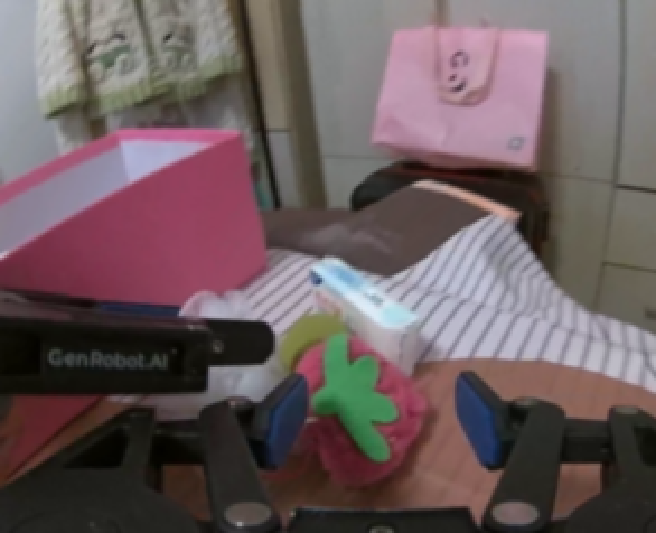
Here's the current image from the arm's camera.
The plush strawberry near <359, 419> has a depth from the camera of 6.8 inches.
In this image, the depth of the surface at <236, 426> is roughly 3.5 inches.
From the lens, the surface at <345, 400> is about 7.0 inches away.
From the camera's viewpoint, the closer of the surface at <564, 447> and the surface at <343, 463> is the surface at <564, 447>.
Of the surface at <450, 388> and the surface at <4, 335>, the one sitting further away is the surface at <450, 388>.
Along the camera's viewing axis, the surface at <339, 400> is 7.0 inches out.
